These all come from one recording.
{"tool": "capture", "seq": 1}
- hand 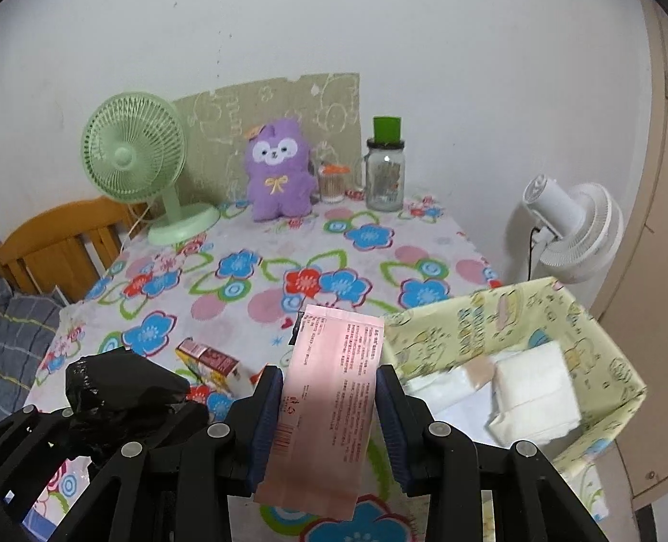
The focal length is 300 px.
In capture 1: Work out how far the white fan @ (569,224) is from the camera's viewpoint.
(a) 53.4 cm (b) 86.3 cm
(a)

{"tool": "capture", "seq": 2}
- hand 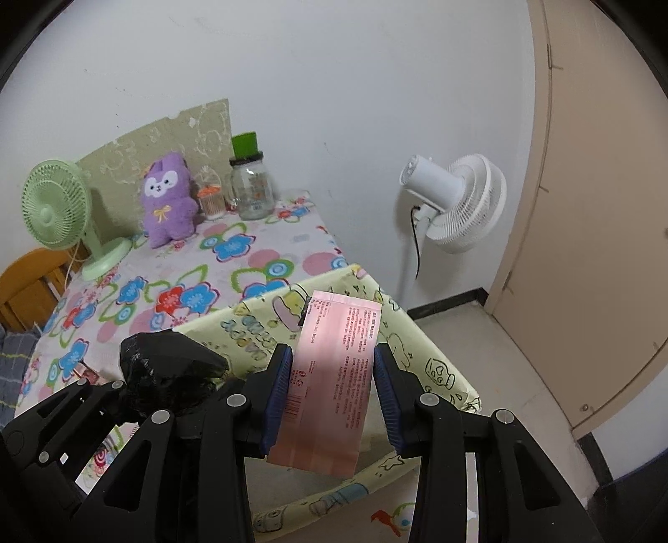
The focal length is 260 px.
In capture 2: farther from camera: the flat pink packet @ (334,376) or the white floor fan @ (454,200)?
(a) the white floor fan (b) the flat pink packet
(a)

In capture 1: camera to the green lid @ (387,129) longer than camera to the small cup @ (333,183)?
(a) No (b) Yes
(a)

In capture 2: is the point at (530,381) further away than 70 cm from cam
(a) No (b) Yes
(b)

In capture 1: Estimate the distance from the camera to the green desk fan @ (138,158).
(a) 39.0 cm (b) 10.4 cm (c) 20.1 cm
(a)

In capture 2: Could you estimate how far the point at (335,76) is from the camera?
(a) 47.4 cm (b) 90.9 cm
(a)

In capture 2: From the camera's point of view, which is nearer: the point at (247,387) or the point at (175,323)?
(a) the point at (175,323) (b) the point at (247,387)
(b)

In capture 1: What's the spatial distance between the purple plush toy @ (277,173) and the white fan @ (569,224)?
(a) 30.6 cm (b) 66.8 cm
(b)

